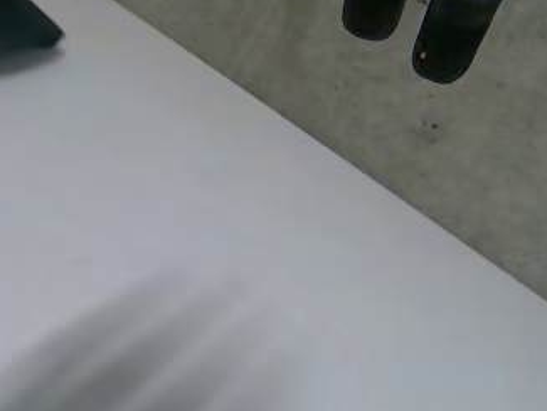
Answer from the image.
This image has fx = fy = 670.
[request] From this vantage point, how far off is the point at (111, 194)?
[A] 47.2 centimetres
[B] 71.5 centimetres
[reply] A
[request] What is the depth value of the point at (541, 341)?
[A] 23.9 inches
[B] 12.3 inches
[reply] A
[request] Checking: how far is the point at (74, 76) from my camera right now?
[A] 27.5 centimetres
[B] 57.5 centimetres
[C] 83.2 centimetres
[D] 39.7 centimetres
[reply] B
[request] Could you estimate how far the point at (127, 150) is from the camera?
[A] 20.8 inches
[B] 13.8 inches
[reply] A
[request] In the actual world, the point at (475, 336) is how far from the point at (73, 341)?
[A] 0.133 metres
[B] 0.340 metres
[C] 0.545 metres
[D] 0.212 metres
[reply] B
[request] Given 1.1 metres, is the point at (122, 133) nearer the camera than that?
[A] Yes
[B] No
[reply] A
